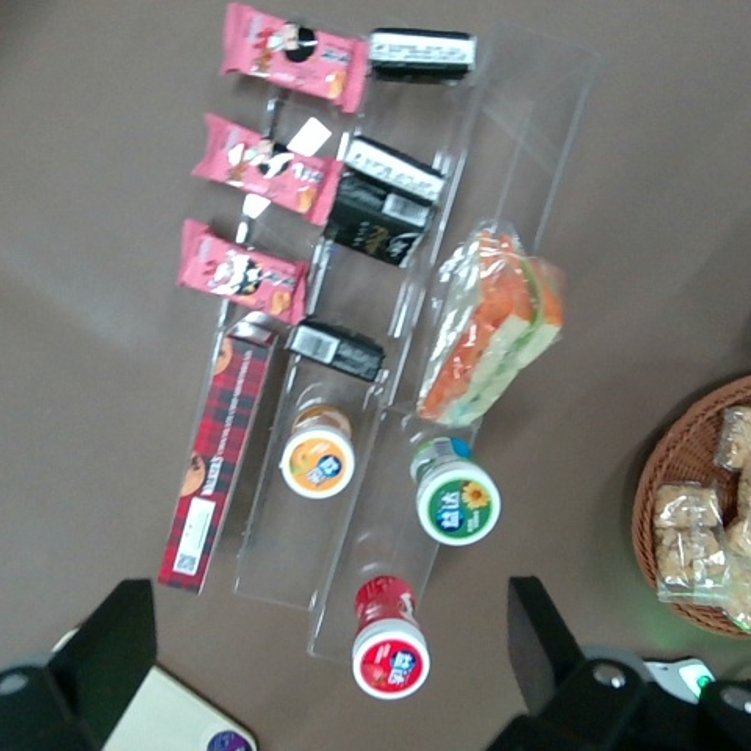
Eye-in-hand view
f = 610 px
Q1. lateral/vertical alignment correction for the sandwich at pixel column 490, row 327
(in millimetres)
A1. 80 millimeters to the right, 55 millimeters up

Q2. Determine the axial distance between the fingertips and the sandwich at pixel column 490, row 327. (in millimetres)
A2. 225 millimeters

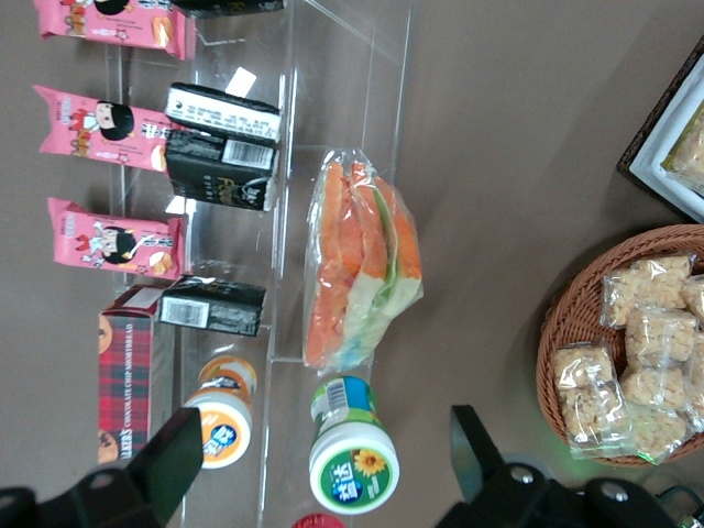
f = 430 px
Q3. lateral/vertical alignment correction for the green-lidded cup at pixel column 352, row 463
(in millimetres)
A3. 7 millimeters to the right, 77 millimeters down

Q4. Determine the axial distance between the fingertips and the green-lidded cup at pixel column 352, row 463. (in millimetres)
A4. 87 millimeters

